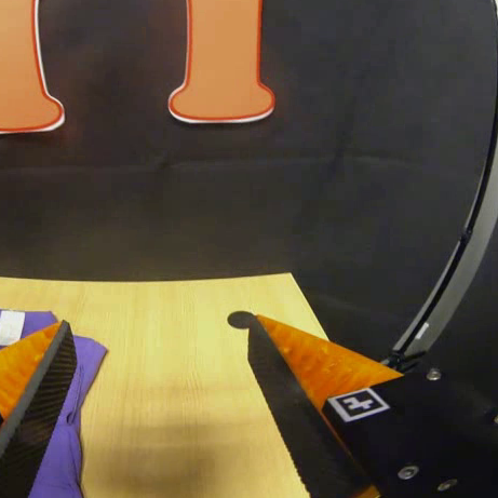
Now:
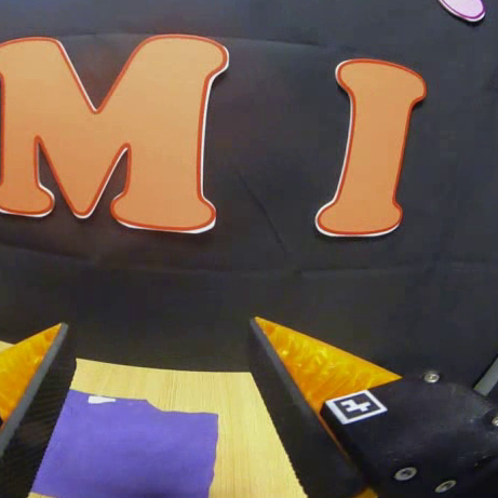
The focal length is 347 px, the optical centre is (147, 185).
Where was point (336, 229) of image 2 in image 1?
[194, 115]
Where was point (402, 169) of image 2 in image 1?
[262, 49]
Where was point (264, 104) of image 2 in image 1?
[92, 4]
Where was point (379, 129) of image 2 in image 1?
[223, 10]
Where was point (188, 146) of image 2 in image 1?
[28, 53]
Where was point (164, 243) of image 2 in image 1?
[30, 145]
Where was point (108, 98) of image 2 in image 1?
out of view
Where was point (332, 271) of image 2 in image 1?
[204, 161]
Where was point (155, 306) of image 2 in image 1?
[40, 210]
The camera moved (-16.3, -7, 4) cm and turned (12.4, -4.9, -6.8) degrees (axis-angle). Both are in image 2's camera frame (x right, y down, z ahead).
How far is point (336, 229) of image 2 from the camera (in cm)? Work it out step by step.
Match in image 1: (194, 115)
Lens distortion: too large to triangulate
Estimated depth ≈ 46.0 cm
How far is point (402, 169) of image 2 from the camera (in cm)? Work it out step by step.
Match in image 1: (262, 49)
Lens distortion: too large to triangulate
Estimated depth ≈ 42.3 cm
